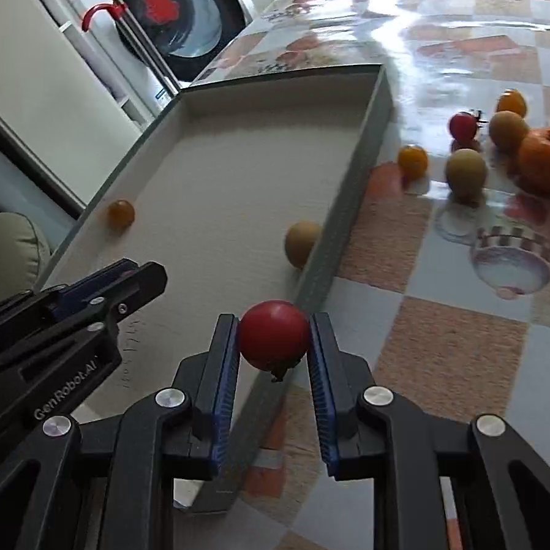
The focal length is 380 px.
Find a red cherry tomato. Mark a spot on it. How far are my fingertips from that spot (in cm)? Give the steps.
Where the fingertips would meet: pixel (273, 335), depth ≈ 12.9 cm
Red cherry tomato: pixel (274, 328), depth ≈ 10.4 cm
Ahead = object depth − fingertip depth = 10.4 − 12.9 = -2.5 cm
Right of the fingertips ≈ 0.0 cm
Down from the fingertips ≈ -0.9 cm
Straight-line distance = √(ahead² + right² + down²) = √((-2.5)² + 0.0² + (-0.9)²) = 2.7 cm
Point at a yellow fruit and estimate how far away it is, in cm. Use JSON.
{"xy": [506, 129], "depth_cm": 18.8}
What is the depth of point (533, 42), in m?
0.245
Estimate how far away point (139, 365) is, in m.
0.213
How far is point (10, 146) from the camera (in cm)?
71.5
